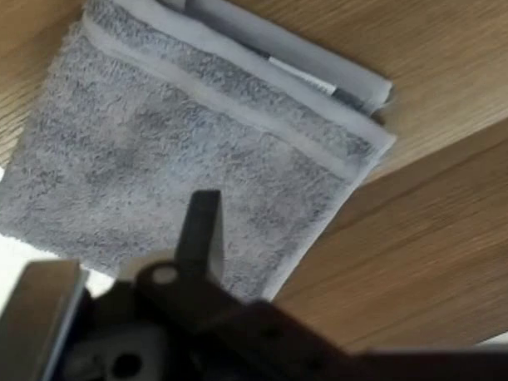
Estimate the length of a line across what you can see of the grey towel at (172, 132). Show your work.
True size ≈ 16.1 cm
Endpoints: (51, 66), (330, 218)
Size in the image = √((330 - 51)² + (218 - 66)²) = 318 px
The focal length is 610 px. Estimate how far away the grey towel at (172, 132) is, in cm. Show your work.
Depth = focal length · true size / size in the image = 610 · 16.1 / 318 = 30.9 cm
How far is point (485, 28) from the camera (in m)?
0.302
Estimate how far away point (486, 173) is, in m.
0.349
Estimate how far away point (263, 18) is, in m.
0.296
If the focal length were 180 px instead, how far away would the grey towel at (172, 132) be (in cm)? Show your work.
Depth = focal length · true size / size in the image = 180 · 16.1 / 318 = 9.1 cm
